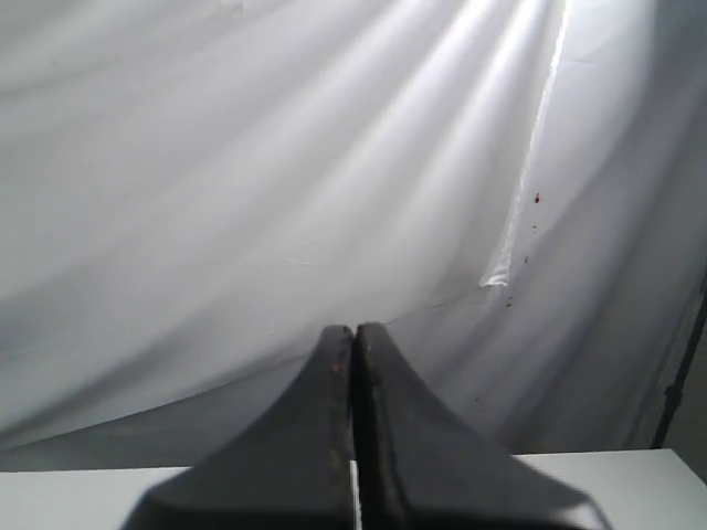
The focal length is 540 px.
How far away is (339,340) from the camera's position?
0.350 feet

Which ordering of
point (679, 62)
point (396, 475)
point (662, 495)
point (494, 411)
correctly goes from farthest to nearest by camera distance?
point (494, 411)
point (679, 62)
point (662, 495)
point (396, 475)

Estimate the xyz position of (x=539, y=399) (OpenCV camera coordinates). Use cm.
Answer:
(47.1, 39.8, 137.1)

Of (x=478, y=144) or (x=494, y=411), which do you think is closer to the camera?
(x=478, y=144)

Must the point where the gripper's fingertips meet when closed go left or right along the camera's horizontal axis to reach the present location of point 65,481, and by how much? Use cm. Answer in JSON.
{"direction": "left", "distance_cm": 39.2}

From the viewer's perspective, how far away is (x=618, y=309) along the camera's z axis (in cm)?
131.5

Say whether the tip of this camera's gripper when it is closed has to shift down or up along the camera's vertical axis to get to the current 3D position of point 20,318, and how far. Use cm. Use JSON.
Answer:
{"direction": "down", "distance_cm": 9.6}

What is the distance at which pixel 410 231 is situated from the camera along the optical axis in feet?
3.470

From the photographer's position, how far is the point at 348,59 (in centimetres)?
88.5

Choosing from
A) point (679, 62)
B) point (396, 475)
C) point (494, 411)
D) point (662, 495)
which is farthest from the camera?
point (494, 411)

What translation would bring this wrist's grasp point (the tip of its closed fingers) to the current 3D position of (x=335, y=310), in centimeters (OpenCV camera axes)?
(-3.4, 10.9, 96.6)

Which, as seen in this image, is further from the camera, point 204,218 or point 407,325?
point 407,325

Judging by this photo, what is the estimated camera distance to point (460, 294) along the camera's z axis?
45.62 inches

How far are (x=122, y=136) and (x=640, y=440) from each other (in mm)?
1487

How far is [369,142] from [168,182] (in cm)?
34.5

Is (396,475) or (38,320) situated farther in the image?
(38,320)

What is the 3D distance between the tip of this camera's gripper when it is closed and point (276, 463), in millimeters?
56

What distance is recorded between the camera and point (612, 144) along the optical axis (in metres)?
1.102

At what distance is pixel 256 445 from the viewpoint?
0.230 ft

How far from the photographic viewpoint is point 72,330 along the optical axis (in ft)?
3.073

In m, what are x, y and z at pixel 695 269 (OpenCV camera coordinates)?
(0.831, 0.071, 1.327)

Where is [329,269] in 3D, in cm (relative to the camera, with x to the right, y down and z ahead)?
(-4.2, 5.7, 104.0)

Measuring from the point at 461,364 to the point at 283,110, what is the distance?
0.711 meters

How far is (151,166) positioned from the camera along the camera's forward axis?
2.829ft

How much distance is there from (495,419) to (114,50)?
1.149 metres

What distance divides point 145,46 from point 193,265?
36.1cm

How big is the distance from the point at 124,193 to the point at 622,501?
0.924 meters
